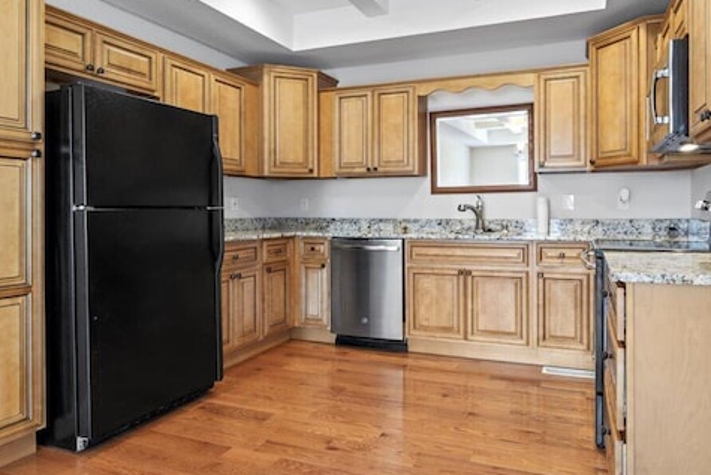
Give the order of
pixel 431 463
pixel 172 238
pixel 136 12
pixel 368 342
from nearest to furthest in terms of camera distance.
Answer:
pixel 431 463
pixel 172 238
pixel 136 12
pixel 368 342

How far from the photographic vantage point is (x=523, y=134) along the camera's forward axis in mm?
3977

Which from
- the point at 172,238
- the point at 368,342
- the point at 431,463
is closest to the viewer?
the point at 431,463

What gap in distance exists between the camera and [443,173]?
14.0ft

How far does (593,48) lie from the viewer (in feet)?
11.0

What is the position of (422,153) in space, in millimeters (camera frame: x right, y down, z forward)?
(561, -694, 4162)

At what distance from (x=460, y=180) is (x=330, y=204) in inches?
48.6

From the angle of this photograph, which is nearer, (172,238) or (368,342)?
(172,238)

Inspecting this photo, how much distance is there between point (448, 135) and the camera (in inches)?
167

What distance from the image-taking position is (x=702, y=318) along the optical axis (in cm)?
131

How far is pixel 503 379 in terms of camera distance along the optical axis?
127 inches

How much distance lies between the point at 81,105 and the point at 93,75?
655mm

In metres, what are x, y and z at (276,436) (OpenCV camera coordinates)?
(-0.37, 0.95, 2.52)

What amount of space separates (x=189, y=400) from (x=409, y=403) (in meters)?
1.24

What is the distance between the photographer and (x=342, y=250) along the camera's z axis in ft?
13.4

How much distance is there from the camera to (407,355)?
12.6ft

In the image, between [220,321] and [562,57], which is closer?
[220,321]

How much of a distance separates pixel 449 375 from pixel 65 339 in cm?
218

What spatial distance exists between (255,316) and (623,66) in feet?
10.1

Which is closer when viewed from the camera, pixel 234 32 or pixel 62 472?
pixel 62 472

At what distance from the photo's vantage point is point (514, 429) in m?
2.50

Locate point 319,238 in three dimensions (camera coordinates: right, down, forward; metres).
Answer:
(-0.28, 0.01, 4.19)

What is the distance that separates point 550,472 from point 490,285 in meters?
1.67
